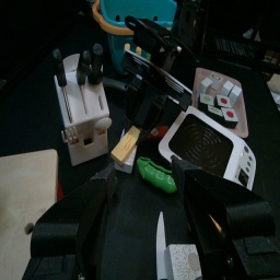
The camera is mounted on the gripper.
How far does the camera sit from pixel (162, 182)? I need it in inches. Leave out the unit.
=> 11.5
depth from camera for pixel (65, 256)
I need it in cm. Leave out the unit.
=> 6.9
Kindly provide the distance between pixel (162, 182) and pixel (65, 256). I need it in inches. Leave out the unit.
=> 9.2
